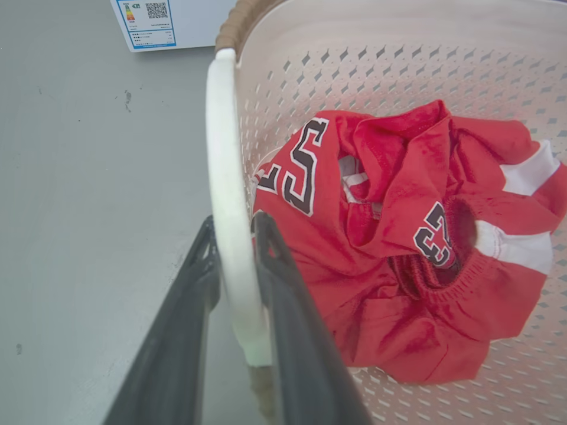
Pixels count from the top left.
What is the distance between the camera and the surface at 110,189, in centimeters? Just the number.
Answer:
43.3
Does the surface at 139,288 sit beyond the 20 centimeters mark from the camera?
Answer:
Yes.
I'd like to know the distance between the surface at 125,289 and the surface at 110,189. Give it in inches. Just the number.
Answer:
6.3
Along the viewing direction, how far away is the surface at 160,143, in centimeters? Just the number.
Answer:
46.1
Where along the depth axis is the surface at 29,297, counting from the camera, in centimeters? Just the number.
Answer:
38.3
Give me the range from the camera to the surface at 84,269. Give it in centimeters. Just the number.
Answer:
40.3
